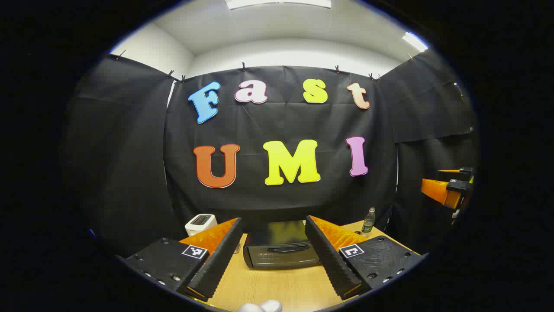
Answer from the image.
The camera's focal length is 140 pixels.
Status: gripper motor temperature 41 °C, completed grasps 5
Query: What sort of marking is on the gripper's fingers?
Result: Black-and-white square markers
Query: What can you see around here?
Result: I see colourful letters on a black curtain, a wooden table with a dark box-like object, a white device and a bottle, plus gripper fingers.
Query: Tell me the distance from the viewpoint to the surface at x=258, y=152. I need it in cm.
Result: 76.1 cm
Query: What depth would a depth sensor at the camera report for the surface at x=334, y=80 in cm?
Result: 80.7 cm
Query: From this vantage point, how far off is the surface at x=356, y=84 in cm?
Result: 79.2 cm
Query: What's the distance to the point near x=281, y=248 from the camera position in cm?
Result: 33.6 cm
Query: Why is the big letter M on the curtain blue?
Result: The M isn't blue; it's yellow.
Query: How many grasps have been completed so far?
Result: 5 grasps
